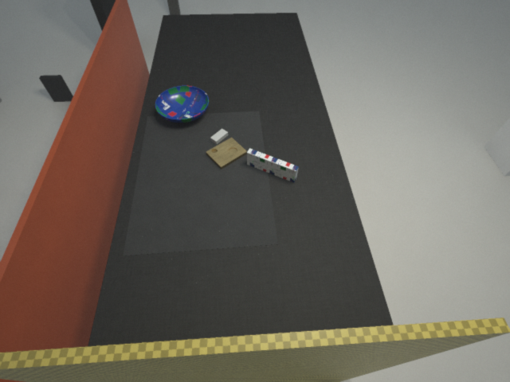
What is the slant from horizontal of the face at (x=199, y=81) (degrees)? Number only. 0
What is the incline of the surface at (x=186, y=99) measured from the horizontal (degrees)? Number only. 27
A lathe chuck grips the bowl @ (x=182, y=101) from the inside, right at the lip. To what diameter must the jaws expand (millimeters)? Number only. 198
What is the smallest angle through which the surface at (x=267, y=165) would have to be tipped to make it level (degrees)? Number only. 89
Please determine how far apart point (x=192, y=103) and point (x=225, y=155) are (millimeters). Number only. 321
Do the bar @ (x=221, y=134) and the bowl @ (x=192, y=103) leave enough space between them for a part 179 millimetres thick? No
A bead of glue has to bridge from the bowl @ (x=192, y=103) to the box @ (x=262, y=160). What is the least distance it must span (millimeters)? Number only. 260
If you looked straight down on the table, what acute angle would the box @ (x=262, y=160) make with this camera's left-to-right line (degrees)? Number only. 26
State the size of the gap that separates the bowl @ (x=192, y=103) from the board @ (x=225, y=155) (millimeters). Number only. 142
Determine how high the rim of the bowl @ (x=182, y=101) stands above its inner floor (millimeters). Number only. 51
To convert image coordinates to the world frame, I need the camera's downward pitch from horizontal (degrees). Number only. 54
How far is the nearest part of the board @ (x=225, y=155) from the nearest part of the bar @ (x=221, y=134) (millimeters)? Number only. 16
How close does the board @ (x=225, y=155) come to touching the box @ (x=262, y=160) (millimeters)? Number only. 30
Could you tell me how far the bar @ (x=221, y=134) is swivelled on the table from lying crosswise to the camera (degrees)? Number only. 51
